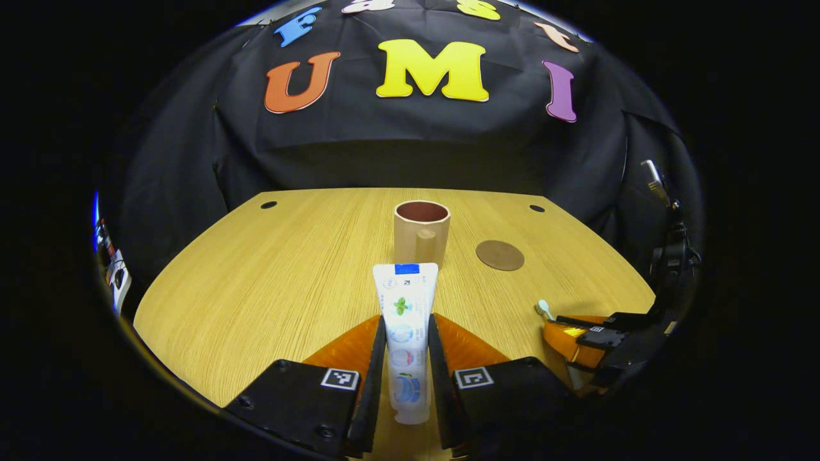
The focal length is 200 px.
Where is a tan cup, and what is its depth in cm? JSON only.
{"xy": [419, 215], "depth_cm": 31.5}
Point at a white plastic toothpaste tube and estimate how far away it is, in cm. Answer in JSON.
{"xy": [405, 280], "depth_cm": 12.8}
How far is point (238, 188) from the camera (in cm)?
60.5
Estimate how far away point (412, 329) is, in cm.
12.9
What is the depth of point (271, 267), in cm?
28.7
